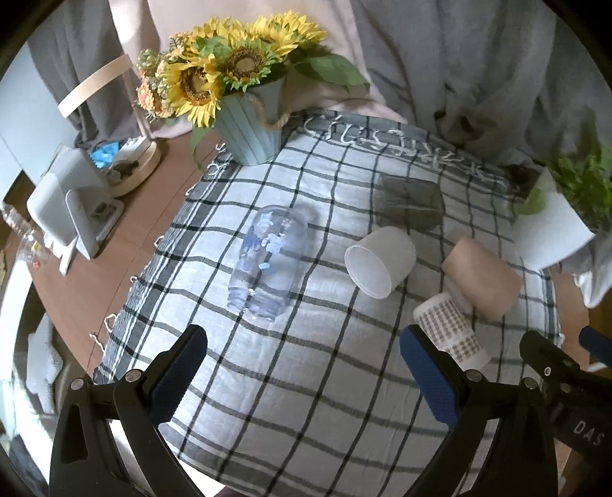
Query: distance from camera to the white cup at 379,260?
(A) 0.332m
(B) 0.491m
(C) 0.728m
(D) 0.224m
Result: (D)
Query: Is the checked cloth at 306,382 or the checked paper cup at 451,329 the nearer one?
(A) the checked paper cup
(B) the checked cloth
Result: (A)
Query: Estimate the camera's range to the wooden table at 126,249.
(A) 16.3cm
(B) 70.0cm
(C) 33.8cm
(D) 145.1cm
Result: (C)
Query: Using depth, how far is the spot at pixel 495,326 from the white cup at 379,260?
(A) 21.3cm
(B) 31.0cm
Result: (A)
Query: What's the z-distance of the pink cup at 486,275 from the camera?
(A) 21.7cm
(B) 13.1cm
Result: (A)
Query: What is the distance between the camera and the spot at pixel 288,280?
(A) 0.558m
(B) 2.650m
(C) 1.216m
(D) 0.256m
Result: (D)
